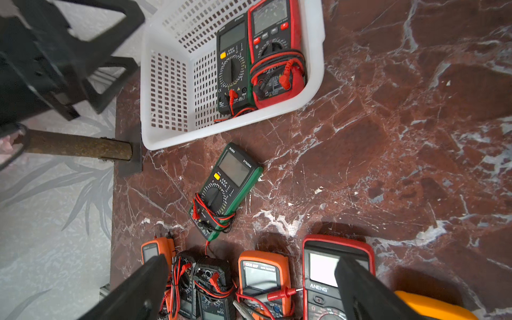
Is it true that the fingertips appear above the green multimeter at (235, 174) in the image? No.
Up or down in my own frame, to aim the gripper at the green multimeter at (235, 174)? For pointing at the green multimeter at (235, 174), the required vertical shift in gripper coordinates is down.
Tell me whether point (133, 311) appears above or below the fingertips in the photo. In the photo, point (133, 311) is below the fingertips.
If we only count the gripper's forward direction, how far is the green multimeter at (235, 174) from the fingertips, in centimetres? 22.6 cm from the fingertips.
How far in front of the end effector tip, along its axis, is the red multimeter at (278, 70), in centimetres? Approx. 21.6 cm.
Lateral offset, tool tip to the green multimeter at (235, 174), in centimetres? 2.9 cm left or so.
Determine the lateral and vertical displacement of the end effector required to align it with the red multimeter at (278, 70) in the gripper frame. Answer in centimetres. To line the gripper up with the red multimeter at (278, 70) in its own frame, it should move 3.8 cm right and 8.1 cm up.
